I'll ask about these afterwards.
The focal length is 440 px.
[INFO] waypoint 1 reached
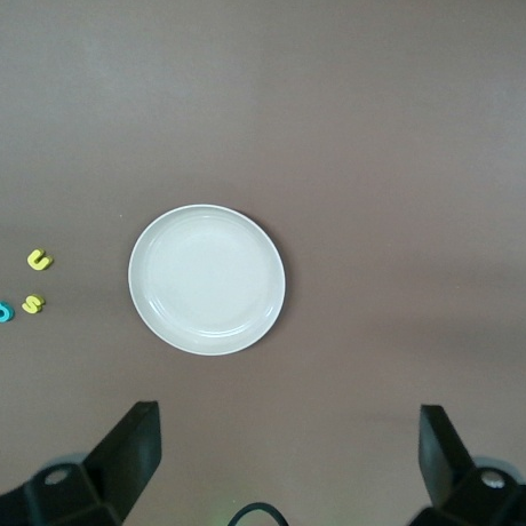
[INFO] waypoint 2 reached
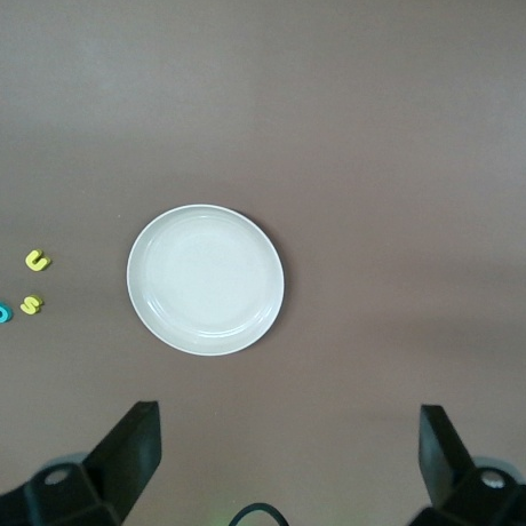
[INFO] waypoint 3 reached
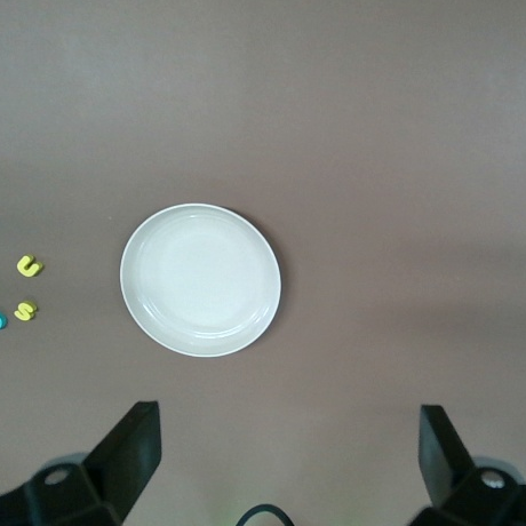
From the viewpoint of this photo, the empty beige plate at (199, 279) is 0.566m away.
